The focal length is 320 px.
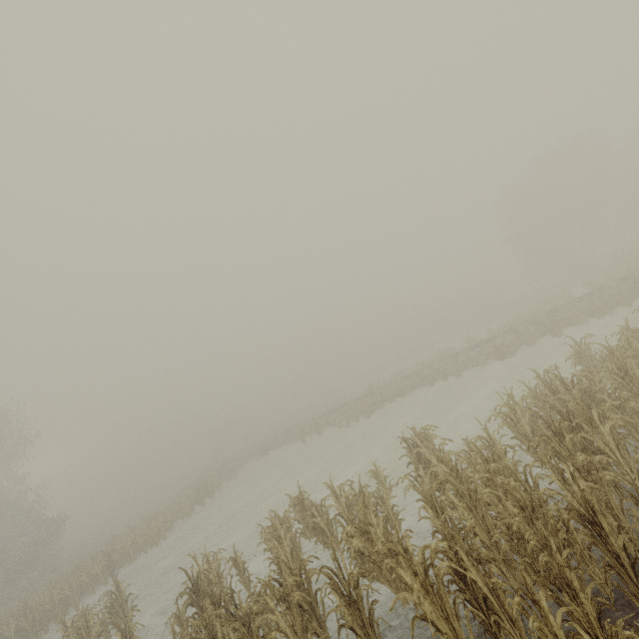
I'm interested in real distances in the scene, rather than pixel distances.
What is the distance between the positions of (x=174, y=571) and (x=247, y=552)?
17.7ft

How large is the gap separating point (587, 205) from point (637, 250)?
12.0 meters

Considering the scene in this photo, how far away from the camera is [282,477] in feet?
75.3

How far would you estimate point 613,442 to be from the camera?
5613 millimetres

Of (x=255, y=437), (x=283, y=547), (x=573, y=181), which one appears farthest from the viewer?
(x=255, y=437)

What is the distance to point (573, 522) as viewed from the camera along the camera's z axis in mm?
5949

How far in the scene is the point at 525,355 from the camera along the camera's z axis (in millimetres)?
20375

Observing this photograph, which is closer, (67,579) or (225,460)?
(67,579)

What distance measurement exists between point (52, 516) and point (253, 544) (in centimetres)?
2894

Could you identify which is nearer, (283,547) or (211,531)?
(283,547)

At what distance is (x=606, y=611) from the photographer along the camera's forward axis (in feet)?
14.0

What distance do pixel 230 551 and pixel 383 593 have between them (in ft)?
32.8

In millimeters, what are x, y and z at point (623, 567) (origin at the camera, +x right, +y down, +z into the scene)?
(3656, 2983, 3842)

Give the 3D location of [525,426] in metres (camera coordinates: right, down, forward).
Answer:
(5.14, 2.68, 7.97)

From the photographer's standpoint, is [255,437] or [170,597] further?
[255,437]

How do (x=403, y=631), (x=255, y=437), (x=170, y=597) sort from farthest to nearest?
1. (x=255, y=437)
2. (x=170, y=597)
3. (x=403, y=631)

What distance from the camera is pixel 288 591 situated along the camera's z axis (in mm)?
6016

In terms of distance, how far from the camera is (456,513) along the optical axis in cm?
554

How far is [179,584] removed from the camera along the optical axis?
44.1ft
